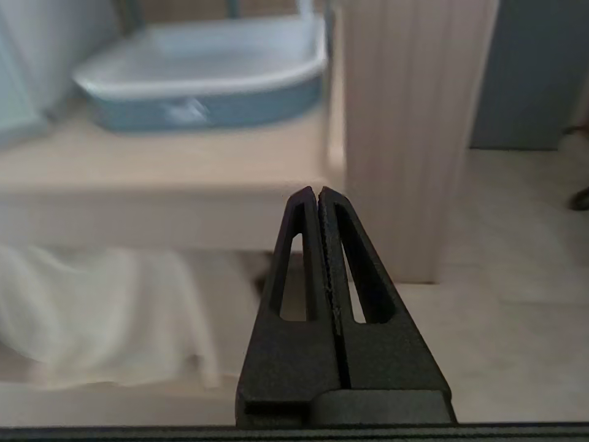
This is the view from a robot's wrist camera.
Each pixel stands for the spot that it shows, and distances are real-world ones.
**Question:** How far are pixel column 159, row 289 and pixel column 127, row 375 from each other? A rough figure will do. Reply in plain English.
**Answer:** It comes to 23 cm.

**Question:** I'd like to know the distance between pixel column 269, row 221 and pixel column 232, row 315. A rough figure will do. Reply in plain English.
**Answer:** Straight line: 34 cm.

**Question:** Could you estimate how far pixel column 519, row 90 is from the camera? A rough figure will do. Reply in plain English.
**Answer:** I'd say 187 cm.

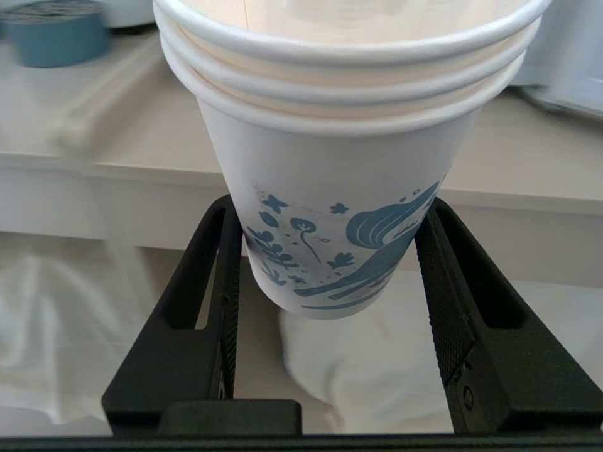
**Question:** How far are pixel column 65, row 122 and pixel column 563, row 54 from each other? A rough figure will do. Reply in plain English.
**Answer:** It comes to 41 cm.

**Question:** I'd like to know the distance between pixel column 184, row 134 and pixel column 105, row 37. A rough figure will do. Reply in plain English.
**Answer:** Straight line: 27 cm.

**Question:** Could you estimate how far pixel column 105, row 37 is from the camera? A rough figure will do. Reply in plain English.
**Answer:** I'd say 52 cm.

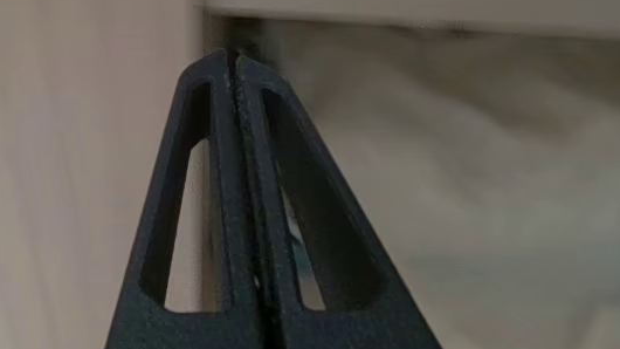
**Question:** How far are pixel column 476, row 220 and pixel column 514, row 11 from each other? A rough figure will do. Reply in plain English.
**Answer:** It comes to 31 cm.

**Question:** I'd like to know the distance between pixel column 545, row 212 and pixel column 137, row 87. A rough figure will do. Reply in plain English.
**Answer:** Straight line: 44 cm.

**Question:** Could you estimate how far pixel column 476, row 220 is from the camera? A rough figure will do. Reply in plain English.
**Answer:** I'd say 82 cm.

